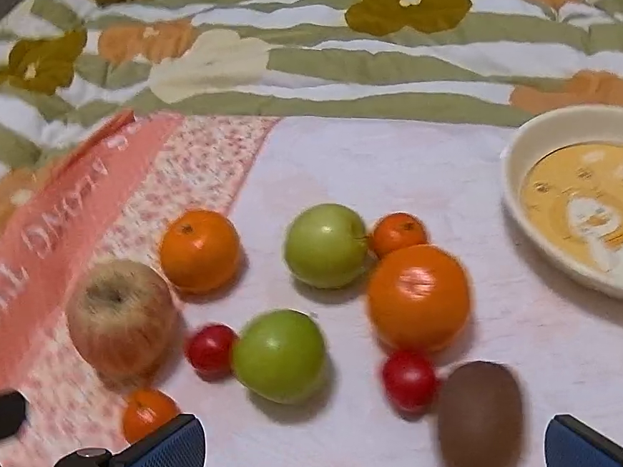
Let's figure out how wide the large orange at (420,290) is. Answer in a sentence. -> The physical width of the large orange at (420,290) comes out to 5.7 centimetres.
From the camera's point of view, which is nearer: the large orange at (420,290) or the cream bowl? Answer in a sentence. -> Of the cream bowl and the large orange at (420,290), the one nearer the lens is the large orange.
